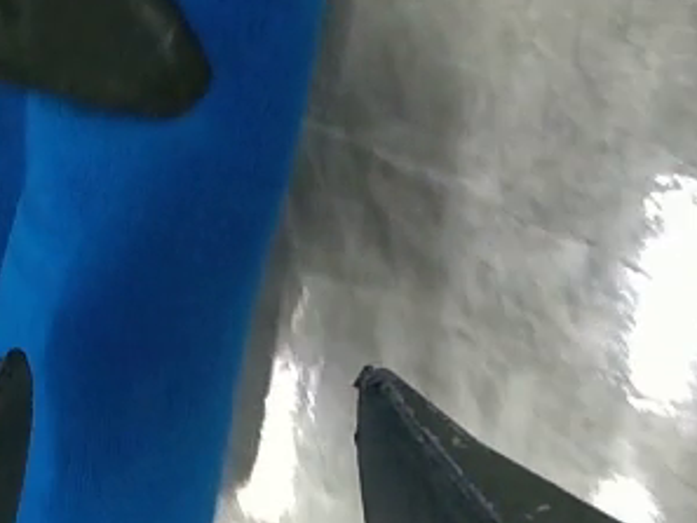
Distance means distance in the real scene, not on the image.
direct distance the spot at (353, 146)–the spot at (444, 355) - 4.9 cm
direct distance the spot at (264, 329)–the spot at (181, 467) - 4.0 cm
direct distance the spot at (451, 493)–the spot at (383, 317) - 10.8 cm
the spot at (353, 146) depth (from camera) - 19.4 cm
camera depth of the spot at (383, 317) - 20.1 cm
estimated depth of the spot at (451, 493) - 9.3 cm
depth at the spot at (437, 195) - 19.5 cm
